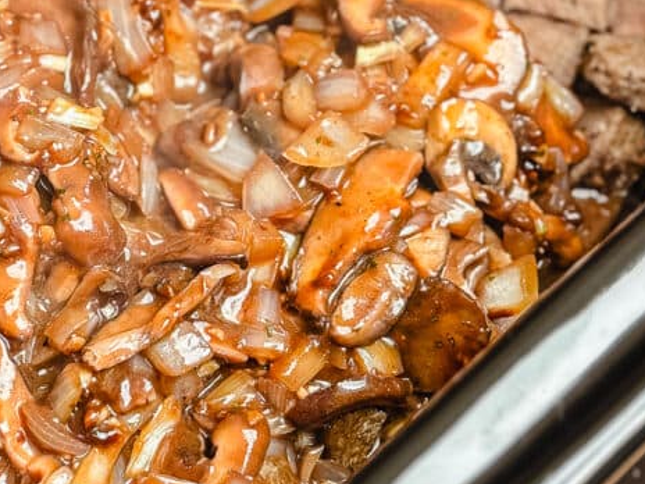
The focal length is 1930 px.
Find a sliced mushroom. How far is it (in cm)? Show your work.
Location: (353, 223)
Edge pixels: (298, 302), (403, 150)
Apparent span = √((403 - 298)² + (302 - 150)²) = 185 px
Actual span ≈ 4.0 cm
Distance from the camera = focal length · actual span / apparent span = 1930 · 4.0 / 185 = 41.7 cm
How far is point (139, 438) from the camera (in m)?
0.390
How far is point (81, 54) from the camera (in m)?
0.433
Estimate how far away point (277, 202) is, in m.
0.414
